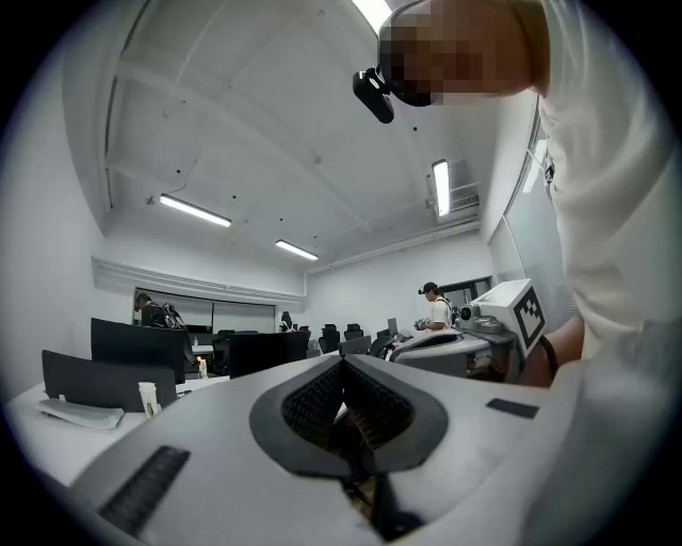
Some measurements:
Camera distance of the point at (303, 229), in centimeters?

Approximately 385.7 centimeters.

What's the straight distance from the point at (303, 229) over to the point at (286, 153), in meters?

approx 2.093 meters

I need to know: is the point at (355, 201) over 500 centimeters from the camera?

No

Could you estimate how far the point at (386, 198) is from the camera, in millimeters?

3105 millimeters from the camera.

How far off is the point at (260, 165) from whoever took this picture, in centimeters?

The camera is 205.8 centimeters from the point at (260, 165).

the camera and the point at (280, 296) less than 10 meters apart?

Yes

